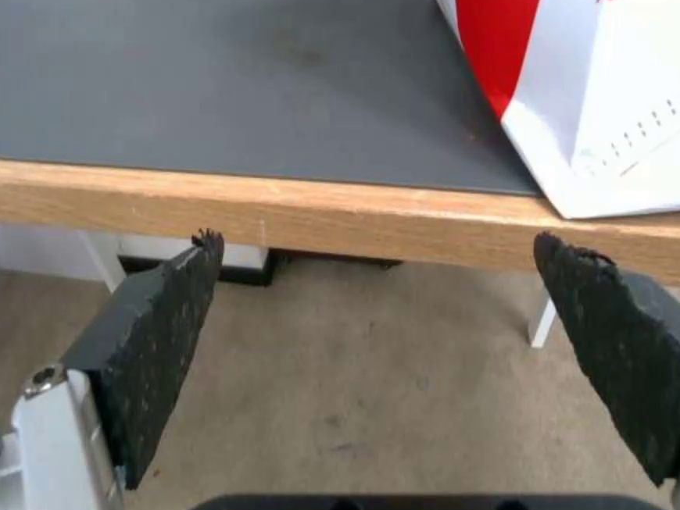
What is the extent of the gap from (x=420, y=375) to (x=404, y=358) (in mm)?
54

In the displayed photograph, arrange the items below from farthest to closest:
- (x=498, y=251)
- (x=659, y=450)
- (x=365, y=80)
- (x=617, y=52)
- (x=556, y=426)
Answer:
(x=556, y=426)
(x=365, y=80)
(x=498, y=251)
(x=617, y=52)
(x=659, y=450)

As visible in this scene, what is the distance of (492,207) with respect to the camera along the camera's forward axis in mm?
177

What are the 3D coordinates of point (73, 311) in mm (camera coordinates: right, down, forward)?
(-834, 132, 1209)

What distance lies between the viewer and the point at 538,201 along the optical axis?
6.90 inches

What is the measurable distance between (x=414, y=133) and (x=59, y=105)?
24.4cm

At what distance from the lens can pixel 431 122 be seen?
212mm

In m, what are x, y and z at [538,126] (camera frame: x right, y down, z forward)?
(0.088, -0.043, 0.165)

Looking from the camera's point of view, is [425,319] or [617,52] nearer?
[617,52]

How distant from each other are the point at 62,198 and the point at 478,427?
94.2cm

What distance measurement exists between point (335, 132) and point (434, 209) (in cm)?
7.0

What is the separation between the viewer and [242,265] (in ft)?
3.968

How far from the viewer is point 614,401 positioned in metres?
0.090

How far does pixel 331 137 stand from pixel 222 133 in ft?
0.218

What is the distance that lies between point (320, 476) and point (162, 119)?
0.801 meters

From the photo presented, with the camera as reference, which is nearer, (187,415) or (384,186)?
(384,186)

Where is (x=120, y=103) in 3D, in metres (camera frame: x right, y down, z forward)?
(-0.147, -0.076, 0.256)

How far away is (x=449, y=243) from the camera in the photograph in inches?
7.21

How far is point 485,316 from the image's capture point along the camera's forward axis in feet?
3.684

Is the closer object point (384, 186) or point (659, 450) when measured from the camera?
point (659, 450)

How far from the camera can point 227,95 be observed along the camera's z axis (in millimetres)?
245

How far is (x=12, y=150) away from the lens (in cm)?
23.9

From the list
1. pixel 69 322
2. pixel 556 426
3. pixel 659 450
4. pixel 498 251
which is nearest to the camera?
pixel 659 450
